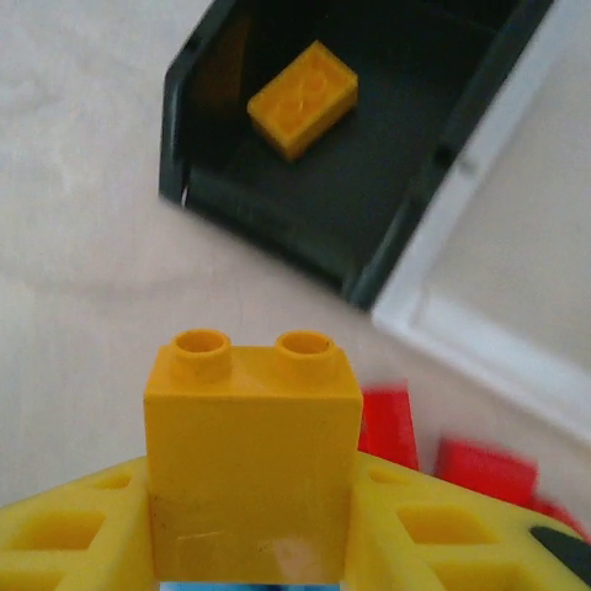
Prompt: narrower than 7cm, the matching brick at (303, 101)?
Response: Yes.

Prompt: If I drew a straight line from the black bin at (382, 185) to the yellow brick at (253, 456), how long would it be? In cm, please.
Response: 20.8cm.

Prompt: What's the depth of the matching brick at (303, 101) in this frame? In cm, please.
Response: 24.9cm.

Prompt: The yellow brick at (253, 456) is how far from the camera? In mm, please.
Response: 74mm.

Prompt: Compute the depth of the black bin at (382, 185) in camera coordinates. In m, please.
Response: 0.251m.

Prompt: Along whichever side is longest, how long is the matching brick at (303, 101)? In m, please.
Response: 0.054m.

